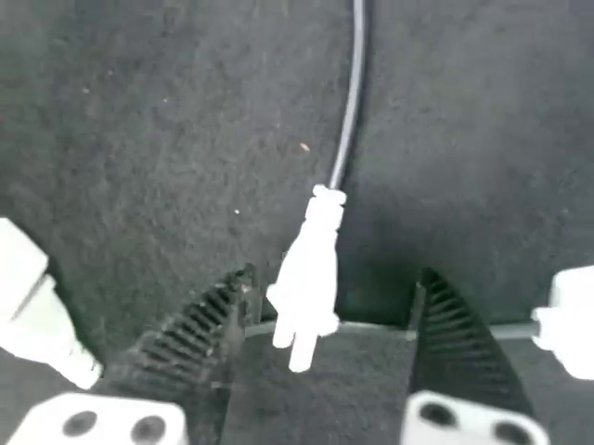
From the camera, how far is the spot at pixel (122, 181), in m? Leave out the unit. 0.123
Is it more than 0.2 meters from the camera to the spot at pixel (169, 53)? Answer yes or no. No.
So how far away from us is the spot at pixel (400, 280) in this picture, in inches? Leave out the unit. 5.2
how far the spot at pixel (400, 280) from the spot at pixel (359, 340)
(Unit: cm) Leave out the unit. 2.7
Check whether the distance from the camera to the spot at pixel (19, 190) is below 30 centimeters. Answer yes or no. Yes.
